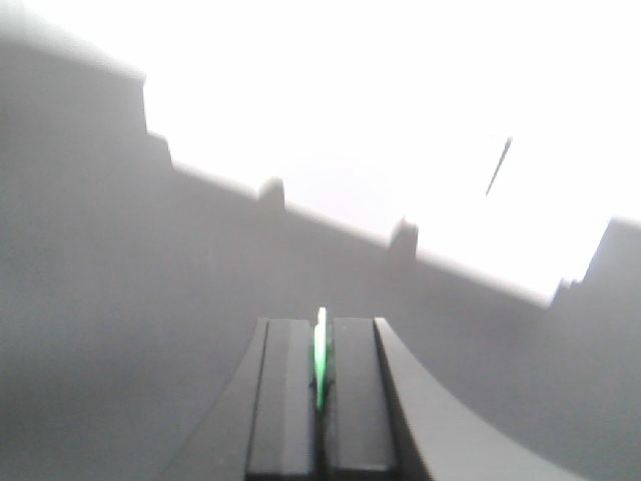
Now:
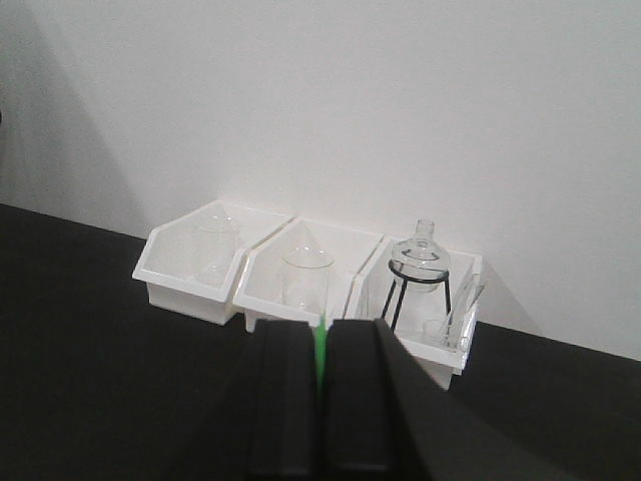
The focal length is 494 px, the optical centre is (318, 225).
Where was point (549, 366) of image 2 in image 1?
out of view
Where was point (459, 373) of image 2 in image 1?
[570, 289]
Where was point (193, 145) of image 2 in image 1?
out of view
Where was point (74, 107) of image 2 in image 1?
out of view
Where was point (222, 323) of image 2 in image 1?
[256, 198]
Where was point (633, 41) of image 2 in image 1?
out of view
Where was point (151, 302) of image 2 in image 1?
[174, 166]
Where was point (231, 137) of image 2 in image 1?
out of view
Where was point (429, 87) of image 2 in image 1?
out of view
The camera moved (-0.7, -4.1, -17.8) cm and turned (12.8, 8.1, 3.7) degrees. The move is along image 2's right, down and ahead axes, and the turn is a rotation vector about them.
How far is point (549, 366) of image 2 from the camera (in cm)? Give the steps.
In image 1: out of view, so can't triangulate
Depth by eye ≈ 70.3 cm
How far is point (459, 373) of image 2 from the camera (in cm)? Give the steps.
In image 1: (570, 289)
Lens distortion: small
Without the rotation = (570, 289) rotated by (-12.8, -8.1, -3.7) degrees = (504, 384)
Disparity in x = 504 − 459 = 45 px
Pixels from centre = 504 − 318 = 186 px
Depth = (focal length × move right − pixels from centre × move ahead) ÷ disparity = (494 × (-0.7) − 186 × (-17.8)) ÷ 45 = (-345.8 − (-3310.8)) ÷ 45 = 2965 ÷ 45 = 65.9 cm
